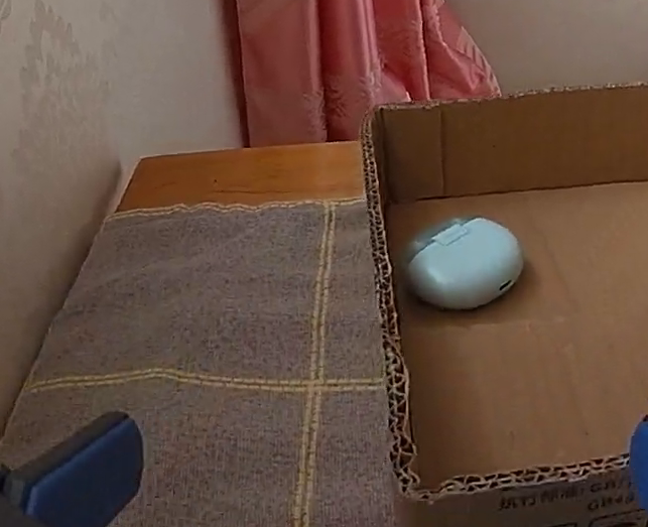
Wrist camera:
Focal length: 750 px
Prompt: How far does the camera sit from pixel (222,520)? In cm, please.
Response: Maybe 27.8 cm.

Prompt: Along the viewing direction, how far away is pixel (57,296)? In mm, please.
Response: I'd estimate 413 mm.

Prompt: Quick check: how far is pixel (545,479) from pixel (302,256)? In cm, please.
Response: The distance is about 23.4 cm.

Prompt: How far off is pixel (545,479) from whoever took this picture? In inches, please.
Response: 7.4 in from the camera.

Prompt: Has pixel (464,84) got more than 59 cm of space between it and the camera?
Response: Yep.

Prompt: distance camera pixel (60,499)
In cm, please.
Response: Depth: 10.8 cm.

